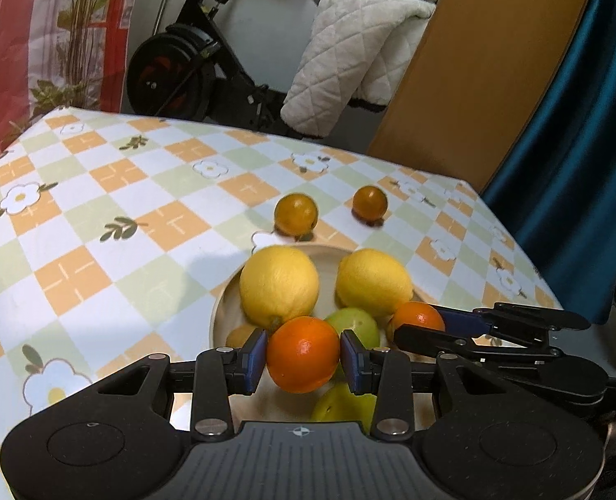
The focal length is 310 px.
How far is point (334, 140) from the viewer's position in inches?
49.93

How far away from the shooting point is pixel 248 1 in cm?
101.9

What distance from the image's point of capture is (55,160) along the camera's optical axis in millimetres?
279

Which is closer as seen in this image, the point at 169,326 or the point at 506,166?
the point at 169,326

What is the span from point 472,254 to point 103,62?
3.651ft

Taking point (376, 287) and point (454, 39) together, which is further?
point (454, 39)

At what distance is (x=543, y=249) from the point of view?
558 mm

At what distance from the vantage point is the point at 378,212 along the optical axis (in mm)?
366

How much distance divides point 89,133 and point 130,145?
3.32 inches

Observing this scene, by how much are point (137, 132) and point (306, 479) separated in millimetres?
467

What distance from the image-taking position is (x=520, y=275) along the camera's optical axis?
44.1cm

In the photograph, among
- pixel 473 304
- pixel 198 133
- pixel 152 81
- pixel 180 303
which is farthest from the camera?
pixel 152 81

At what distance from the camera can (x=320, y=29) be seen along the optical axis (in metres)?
0.720

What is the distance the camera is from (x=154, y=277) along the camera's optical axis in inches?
8.97

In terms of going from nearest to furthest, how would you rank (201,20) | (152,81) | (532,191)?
(532,191) < (201,20) < (152,81)

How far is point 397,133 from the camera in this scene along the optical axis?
2.260 feet

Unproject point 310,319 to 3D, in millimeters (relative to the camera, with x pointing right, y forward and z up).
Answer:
(1, 148, -34)

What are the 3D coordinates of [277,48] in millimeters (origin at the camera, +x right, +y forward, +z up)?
(-130, 1136, 885)

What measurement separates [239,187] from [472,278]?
32.5 centimetres

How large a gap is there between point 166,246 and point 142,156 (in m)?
0.164

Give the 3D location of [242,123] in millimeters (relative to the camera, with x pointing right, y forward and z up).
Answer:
(-246, 1095, 484)

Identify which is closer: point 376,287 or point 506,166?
point 376,287

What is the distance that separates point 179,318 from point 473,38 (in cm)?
74.8
